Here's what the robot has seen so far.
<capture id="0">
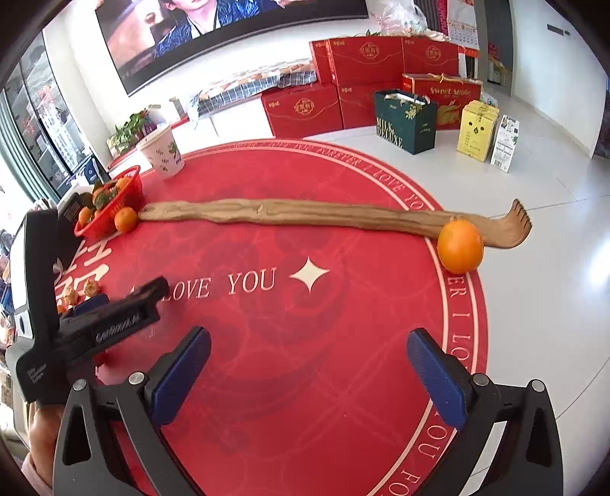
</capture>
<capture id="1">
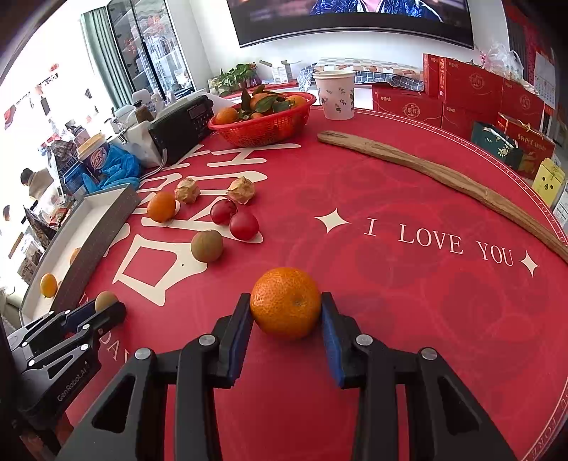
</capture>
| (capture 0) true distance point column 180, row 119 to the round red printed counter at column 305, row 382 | 1.875m. |
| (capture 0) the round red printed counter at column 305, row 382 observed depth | 0.127m. |
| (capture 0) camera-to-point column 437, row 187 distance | 0.817m. |
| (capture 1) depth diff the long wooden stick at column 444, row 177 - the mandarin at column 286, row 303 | 0.072m. |
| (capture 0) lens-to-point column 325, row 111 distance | 1.113m. |
